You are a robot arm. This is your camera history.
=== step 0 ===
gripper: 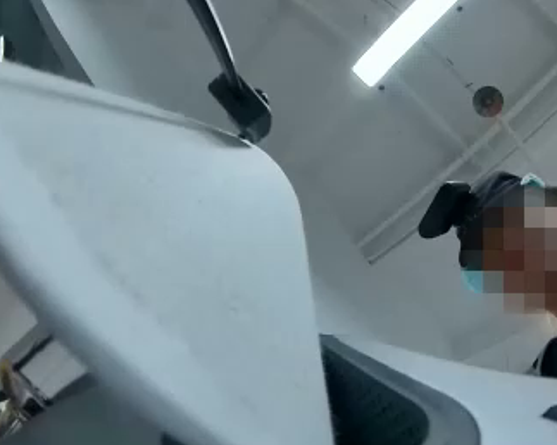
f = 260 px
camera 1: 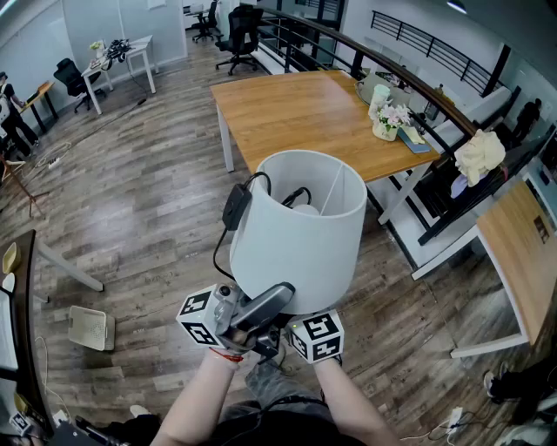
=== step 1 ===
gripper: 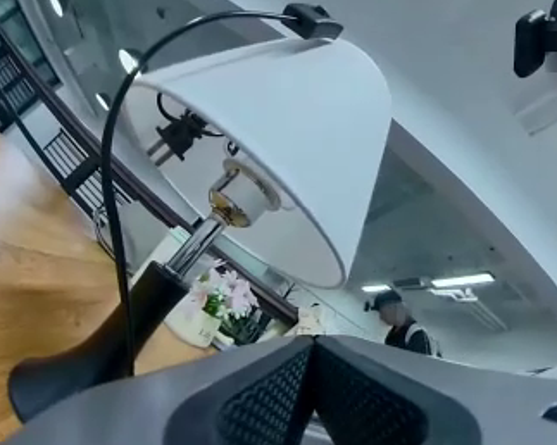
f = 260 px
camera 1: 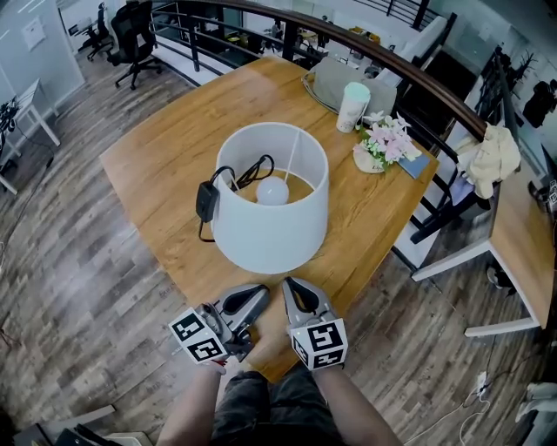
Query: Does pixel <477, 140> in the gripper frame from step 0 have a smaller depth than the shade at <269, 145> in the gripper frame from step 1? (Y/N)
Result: N.
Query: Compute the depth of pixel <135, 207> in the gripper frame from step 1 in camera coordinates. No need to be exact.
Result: 0.8 metres.
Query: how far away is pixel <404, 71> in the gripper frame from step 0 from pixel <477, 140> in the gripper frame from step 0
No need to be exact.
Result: 0.8 metres.
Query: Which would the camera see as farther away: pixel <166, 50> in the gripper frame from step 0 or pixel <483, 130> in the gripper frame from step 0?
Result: Pixel <166, 50> in the gripper frame from step 0.
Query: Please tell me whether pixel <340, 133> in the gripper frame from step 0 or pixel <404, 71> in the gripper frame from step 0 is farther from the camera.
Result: Pixel <340, 133> in the gripper frame from step 0.
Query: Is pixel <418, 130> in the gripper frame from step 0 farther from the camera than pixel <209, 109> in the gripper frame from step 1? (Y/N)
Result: Y.
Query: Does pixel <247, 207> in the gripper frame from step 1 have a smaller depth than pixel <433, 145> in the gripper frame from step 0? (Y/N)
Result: Y.
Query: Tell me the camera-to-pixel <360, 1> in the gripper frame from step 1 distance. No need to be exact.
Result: 1.6 metres.
